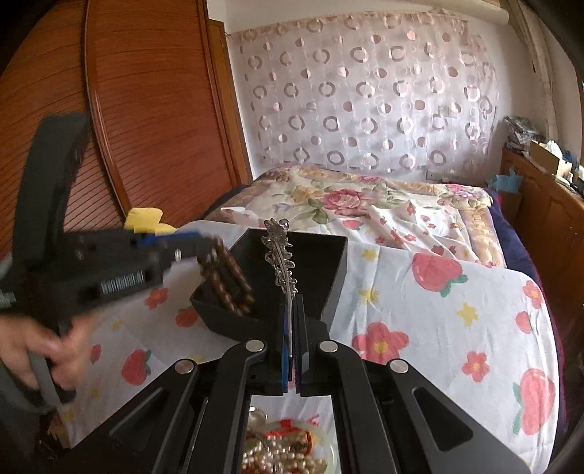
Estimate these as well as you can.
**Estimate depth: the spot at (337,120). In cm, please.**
167.7

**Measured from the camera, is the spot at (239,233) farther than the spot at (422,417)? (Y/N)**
Y

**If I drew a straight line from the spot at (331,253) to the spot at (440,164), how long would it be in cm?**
189.1

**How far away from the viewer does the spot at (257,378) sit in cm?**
6.6

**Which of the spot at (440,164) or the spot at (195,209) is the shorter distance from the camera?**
spot at (195,209)

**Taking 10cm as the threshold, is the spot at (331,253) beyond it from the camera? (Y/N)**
Y

